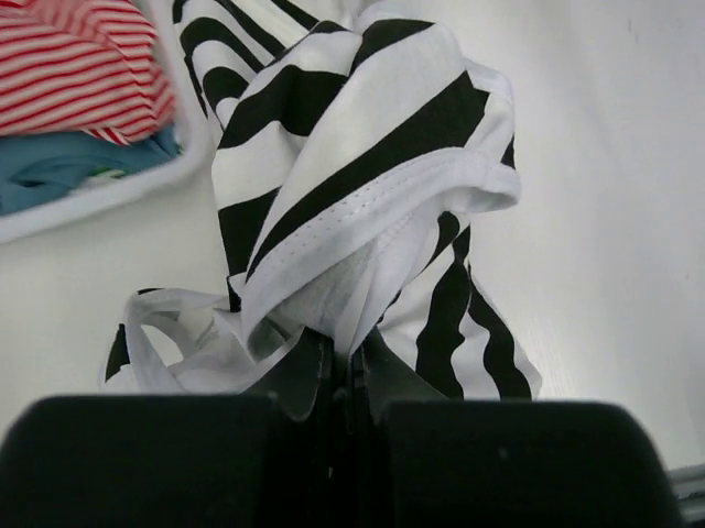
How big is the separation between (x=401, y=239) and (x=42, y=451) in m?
0.080

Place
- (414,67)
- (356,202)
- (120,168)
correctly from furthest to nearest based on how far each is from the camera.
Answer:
(120,168), (414,67), (356,202)

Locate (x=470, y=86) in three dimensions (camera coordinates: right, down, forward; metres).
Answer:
(0.037, -0.058, 0.136)

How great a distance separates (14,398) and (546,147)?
1.902 ft

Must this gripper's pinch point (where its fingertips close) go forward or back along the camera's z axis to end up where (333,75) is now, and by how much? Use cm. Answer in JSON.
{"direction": "back", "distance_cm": 2.6}

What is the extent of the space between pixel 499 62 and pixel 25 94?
18.10 inches

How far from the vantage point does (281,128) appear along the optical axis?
0.125 metres

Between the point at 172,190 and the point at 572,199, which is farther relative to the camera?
the point at 572,199

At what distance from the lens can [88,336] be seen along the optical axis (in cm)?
39.0

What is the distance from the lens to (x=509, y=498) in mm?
31

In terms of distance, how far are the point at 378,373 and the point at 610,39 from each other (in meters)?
0.602

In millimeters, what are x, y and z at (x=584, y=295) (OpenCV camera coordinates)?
(240, 29, 445)

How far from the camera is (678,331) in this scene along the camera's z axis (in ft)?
1.468

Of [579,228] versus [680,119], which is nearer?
[579,228]

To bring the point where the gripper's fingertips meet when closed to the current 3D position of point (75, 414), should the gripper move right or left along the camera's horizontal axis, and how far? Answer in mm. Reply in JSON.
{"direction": "left", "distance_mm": 20}

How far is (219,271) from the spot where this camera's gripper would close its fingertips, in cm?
29.4

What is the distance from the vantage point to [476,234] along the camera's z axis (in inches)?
17.56

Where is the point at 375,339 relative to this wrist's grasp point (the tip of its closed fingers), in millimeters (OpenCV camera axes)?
(7, -1, -36)

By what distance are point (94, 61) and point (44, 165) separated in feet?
0.331

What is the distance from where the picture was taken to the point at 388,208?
97mm

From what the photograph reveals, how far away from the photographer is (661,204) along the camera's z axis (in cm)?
47.6

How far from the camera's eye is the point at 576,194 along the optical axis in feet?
1.534

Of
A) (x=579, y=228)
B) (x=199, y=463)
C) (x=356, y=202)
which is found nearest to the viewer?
(x=199, y=463)

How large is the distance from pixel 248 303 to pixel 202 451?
6.5 cm

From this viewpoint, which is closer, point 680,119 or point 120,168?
point 120,168

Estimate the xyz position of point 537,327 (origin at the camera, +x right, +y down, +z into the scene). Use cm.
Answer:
(18.5, 6.0, 43.3)

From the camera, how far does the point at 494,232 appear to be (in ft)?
1.472
